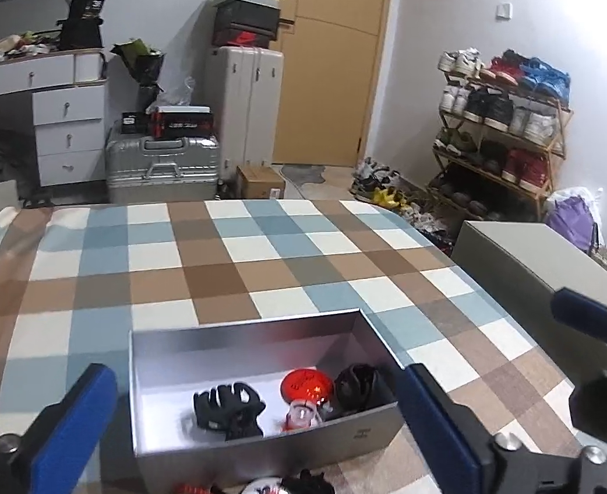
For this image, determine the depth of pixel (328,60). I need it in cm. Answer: 216 centimetres.
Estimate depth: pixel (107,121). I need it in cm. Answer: 146 centimetres.
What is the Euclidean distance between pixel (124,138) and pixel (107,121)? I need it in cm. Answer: 29 centimetres.
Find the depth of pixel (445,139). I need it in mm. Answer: 1660 millimetres.
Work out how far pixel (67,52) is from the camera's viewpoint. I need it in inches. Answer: 44 inches.
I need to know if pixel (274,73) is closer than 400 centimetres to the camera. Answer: Yes.
